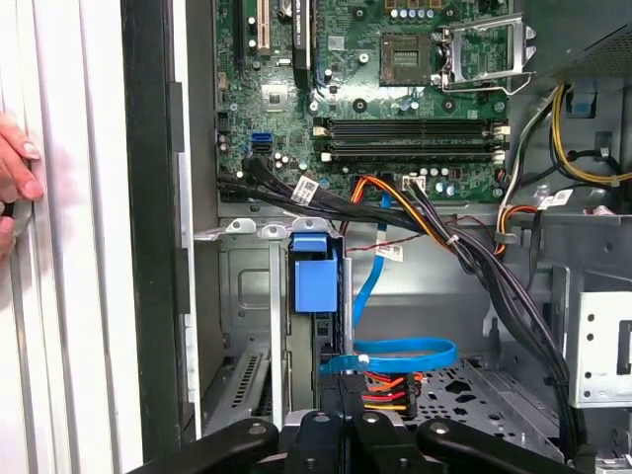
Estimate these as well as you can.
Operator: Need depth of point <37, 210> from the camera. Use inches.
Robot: It's roughly 13.9 inches from the lens.
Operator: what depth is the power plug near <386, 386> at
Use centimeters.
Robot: Looks like 21.1 centimeters.
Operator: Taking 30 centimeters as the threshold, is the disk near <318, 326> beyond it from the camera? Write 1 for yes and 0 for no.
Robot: 0
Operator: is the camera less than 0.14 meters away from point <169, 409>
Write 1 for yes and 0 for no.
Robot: 0
